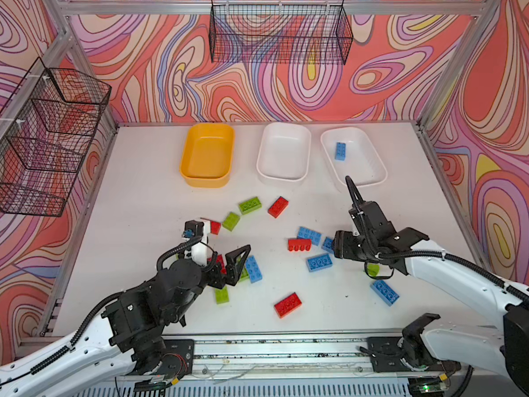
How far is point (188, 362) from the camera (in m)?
0.731
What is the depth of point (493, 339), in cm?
51.0
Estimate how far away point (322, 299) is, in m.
0.829
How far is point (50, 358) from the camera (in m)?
0.481
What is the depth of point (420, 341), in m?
0.646
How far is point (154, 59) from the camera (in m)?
1.086
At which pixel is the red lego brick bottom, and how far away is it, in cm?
(284, 307), 80.8 cm
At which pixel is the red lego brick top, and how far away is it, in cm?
(276, 210), 99.1 cm
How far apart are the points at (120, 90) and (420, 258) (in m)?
1.061
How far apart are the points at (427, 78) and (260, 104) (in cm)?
60.0
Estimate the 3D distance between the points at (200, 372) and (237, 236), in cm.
33.9
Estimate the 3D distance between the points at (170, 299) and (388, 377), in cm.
53.4
